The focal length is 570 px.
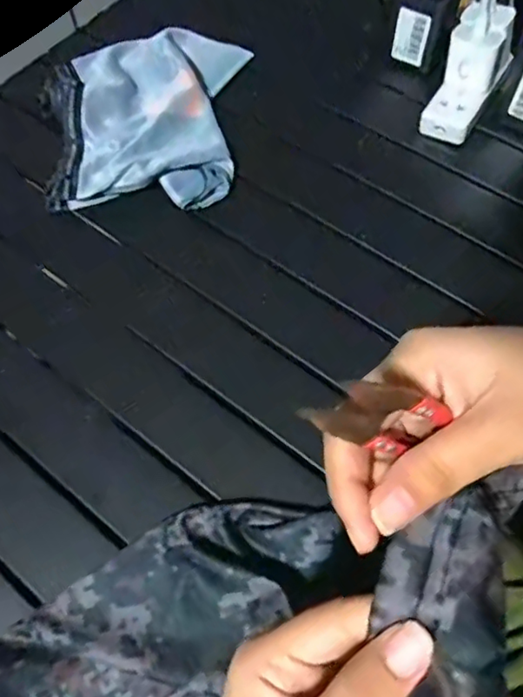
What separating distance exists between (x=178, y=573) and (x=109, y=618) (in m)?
0.048

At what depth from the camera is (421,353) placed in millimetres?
196

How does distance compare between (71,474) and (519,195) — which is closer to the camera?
(71,474)

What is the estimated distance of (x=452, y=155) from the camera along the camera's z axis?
1.683 ft

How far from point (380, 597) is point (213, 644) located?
0.624ft

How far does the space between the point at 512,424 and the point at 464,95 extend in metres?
0.423

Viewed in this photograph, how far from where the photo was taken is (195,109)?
1.716 feet

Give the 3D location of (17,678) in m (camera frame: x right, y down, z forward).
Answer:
(-0.141, 0.191, 0.333)

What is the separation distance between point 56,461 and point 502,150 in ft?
1.483

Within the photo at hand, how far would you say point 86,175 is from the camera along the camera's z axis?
0.504 m

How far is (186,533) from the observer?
1.191ft

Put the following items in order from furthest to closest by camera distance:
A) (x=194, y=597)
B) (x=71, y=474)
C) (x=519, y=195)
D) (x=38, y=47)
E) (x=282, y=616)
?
(x=38, y=47)
(x=519, y=195)
(x=71, y=474)
(x=194, y=597)
(x=282, y=616)

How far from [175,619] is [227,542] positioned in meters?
0.054

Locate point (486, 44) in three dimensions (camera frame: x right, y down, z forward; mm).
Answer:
(192, -259, 486)

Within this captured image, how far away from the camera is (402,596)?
178mm

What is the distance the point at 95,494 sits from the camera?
39.1cm

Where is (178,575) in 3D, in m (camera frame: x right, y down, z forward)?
(-0.052, 0.143, 0.362)

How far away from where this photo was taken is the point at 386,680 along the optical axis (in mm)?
169

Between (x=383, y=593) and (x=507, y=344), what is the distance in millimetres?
95

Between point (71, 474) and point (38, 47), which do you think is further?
point (38, 47)

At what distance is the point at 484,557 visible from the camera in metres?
0.182

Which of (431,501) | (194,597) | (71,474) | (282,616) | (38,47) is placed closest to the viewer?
(431,501)
